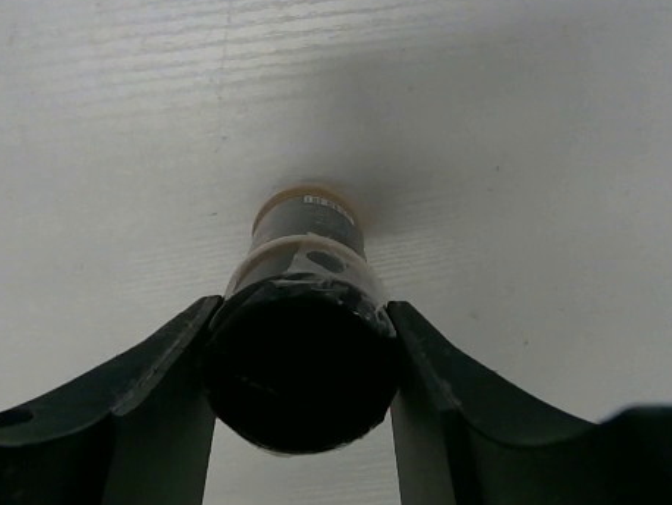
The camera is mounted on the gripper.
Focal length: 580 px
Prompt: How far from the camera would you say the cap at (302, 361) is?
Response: 117mm from the camera.

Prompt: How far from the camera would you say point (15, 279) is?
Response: 226mm from the camera.

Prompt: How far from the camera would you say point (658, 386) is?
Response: 242mm from the camera.

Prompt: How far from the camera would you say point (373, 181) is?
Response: 215mm from the camera.

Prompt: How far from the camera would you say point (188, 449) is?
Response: 113mm from the camera.

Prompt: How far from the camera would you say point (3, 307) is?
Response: 230mm from the camera.

